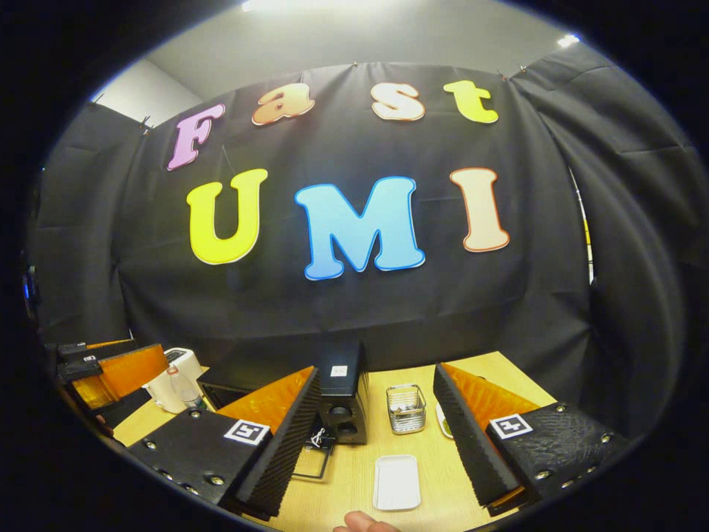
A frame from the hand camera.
How far apart, point to point, are the spot at pixel (462, 312) and the spot at pixel (333, 265)?
1) 41.7 cm
2) 63.0 cm
3) 27.6 cm
1) 41.7 cm
How far apart, point to point, are the spot at pixel (317, 326) and the spot at pixel (204, 344)?
1) 10.7 cm
2) 44.2 cm
3) 5.3 cm
4) 21.8 cm
2) 44.2 cm
How far apart, point to point, are the spot at pixel (251, 278) and the spot at pixel (312, 231)?
1) 122.1 cm
2) 41.7 cm
3) 24.4 cm
4) 71.4 cm
3) 24.4 cm
Please report the distance between the lens and the spot at pixel (312, 231).
1) 174.6 cm
2) 40.3 cm
3) 65.7 cm
4) 107.1 cm
3) 65.7 cm
In this picture, how far from the camera is the spot at pixel (554, 233)?
1) 32.5 cm
2) 9.8 cm
3) 17.8 cm
4) 59.2 cm
4) 59.2 cm
Estimate the distance between the camera and the spot at pixel (333, 265).
1) 66.0 cm
2) 32.8 cm
3) 16.3 cm
4) 132.7 cm
1) 66.0 cm
From where this photo was taken, how far away is the spot at pixel (251, 278)?
1) 36.2 cm
2) 123.2 cm
3) 227.3 cm
4) 66.8 cm
4) 66.8 cm
what depth is the spot at pixel (317, 326) at
1) 139.1 cm
2) 66.9 cm
2) 66.9 cm
